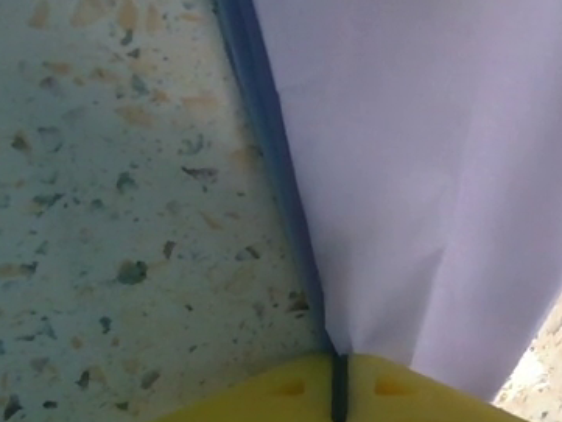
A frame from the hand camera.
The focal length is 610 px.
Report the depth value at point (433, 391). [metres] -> Point (433, 391) sits about 0.077 metres away.
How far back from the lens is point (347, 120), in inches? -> About 3.1 inches from the camera.
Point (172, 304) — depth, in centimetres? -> Approximately 8.3 centimetres.
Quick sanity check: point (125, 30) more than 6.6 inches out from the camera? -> No
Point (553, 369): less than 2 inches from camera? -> No
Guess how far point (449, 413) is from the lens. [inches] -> It's about 2.8 inches away.
